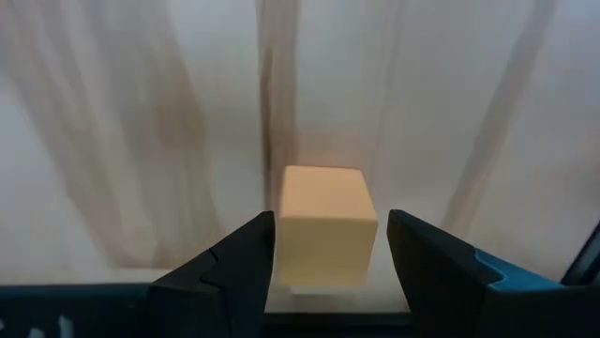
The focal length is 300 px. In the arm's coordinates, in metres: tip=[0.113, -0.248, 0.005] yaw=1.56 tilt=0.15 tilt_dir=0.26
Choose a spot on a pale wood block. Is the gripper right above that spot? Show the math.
Pale wood block: at (328, 216)
Where the gripper would land: (331, 225)
Offset right in the image ≈ -0.003 m
Offset up in the image ≈ 0.012 m
Image right, in the arm's axes = (cos(yaw), sin(yaw)) = (cos(1.56), sin(1.56)) = (0.011, 1.000)
Image up, in the arm's axes = (-sin(yaw), cos(yaw)) = (-1.000, 0.011)
Move = offset right · image right + offset up · image up = -0.003 · (0.011, 1.000) + 0.012 · (-1.000, 0.011) = (-0.012, -0.003) m
Target = tip + move = (0.113, -0.248) + (-0.012, -0.003) = (0.101, -0.251) m
Length of the move = √((-0.012)² + (-0.003)²) = 0.012 m
Lined up (within 0.02 m)? 0.012 < 0.02, so yes
